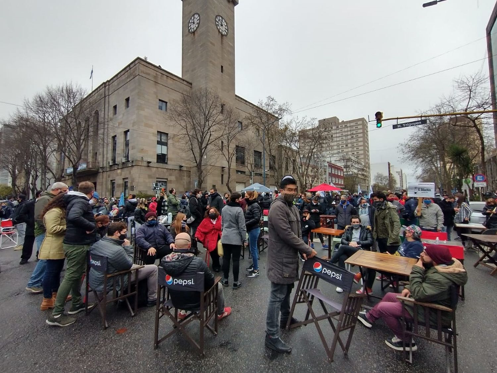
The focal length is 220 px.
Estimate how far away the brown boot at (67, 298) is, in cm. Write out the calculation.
Endpoints: (52, 298), (71, 296)
True size ≈ 34.4 cm
Apparent size = √((71 − 52)² + (298 − 296)²) = 19 px
Depth = focal length × true size / apparent size = 220 × 34.4 / 19 = 398.3 cm
